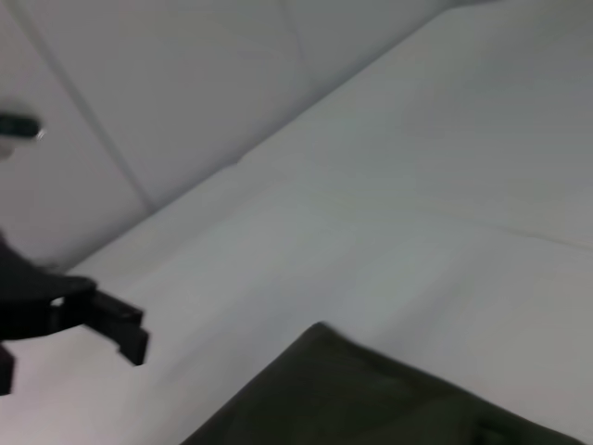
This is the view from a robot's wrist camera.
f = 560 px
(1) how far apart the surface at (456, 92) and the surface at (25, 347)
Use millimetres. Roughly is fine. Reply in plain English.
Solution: The actual distance between the surface at (456, 92) and the surface at (25, 347) is close to 668 millimetres.
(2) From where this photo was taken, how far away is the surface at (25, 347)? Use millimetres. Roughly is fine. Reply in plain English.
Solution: The photo places the surface at (25, 347) at a depth of 708 millimetres.
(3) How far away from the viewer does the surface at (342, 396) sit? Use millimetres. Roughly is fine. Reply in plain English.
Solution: The depth of the surface at (342, 396) is 421 millimetres.
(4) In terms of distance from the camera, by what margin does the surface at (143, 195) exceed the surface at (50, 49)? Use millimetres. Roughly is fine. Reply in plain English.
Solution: The depth of the surface at (143, 195) exceeds that of the surface at (50, 49) by 119 millimetres.
